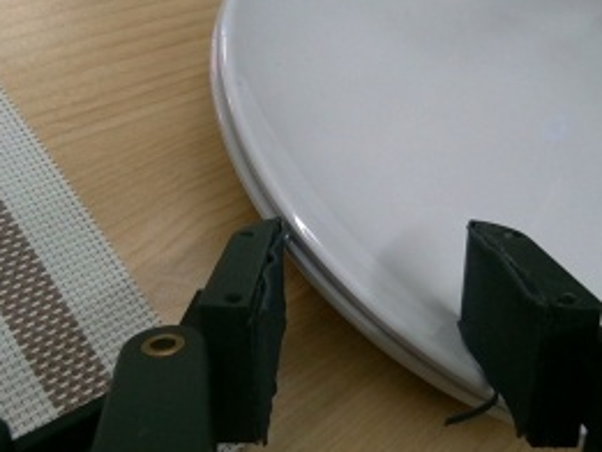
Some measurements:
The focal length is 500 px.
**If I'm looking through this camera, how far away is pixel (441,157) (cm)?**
16.0

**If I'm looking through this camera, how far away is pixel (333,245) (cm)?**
9.7

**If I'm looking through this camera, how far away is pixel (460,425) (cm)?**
11.8

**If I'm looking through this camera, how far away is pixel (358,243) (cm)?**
11.2

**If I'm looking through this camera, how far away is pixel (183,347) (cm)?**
6.7

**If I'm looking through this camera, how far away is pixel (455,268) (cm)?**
12.5

